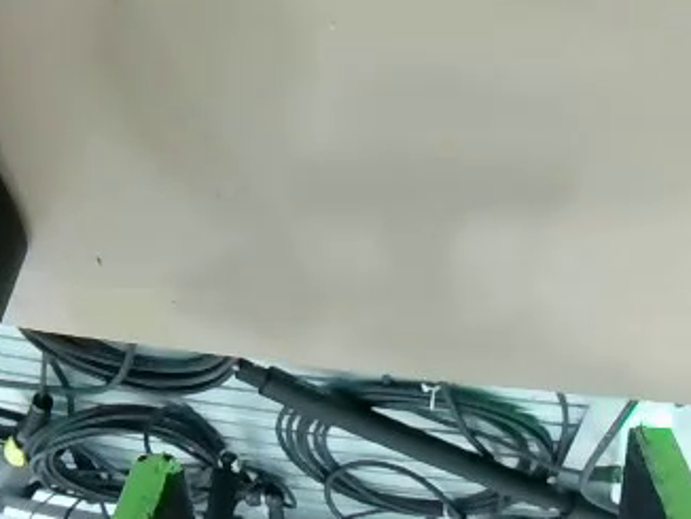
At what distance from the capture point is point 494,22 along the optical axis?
17.2 cm

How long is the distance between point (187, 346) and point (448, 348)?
103 millimetres

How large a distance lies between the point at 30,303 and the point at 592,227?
21.6 cm

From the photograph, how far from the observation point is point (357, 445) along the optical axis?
646 millimetres

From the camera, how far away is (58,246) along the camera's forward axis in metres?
0.26

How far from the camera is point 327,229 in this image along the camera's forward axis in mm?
236

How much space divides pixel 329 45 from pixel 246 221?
0.07 meters

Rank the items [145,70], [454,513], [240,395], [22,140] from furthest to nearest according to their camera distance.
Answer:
[454,513] > [240,395] > [22,140] > [145,70]

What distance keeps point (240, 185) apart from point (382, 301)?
0.07 metres

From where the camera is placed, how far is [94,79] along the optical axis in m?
0.20

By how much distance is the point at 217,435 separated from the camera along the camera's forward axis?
2.203 feet

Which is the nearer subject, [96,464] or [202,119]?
[202,119]

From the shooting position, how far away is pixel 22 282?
0.28m

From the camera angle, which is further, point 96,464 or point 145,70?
point 96,464

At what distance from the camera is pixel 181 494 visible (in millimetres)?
132

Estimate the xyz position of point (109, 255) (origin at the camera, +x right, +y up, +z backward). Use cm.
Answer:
(-8.3, 0.2, -26.2)

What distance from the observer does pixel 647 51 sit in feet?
0.56

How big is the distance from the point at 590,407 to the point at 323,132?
41.0 centimetres

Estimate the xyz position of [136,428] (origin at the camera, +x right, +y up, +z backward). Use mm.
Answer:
(-179, -143, -629)

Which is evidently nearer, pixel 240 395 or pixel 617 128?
pixel 617 128

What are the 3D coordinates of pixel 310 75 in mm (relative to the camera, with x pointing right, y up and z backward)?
(-9, 47, -193)

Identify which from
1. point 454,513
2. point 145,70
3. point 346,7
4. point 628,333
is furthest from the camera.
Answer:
point 454,513

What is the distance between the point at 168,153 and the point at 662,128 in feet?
0.45
